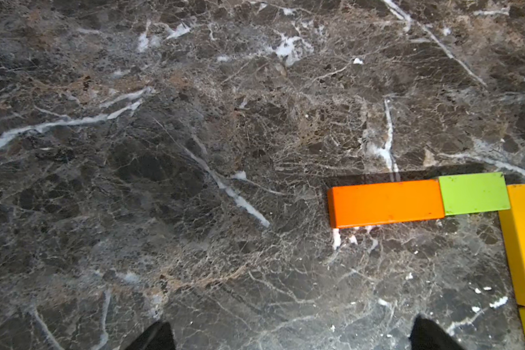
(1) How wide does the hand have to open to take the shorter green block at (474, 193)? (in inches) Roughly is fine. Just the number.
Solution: 1
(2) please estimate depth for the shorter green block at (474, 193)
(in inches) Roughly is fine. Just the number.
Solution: 9
